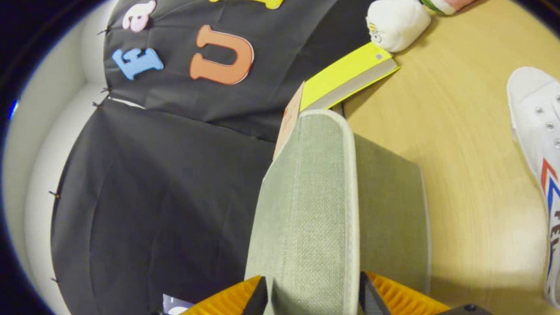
Operator: Locate the box with one point.
Robot: (393, 209)
